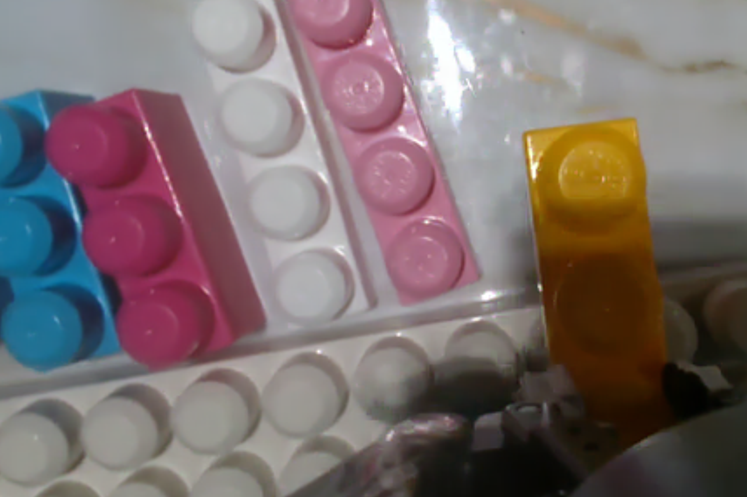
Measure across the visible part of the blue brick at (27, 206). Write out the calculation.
Actual size ~ 9.2 cm
Endpoints: (13, 97), (49, 369)
Size in the image = sqrt((49 - 13)**2 + (369 - 97)**2) = 274 px
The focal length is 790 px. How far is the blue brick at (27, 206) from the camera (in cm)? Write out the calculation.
Depth = focal length * actual size / size in the image = 790 * 9.2 / 274 = 26.5 cm
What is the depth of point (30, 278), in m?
0.27
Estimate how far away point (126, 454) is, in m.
0.27
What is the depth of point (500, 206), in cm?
30.9
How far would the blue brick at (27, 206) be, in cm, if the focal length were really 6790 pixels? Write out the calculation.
Depth = focal length * actual size / size in the image = 6790 * 9.2 / 274 = 228.0 cm
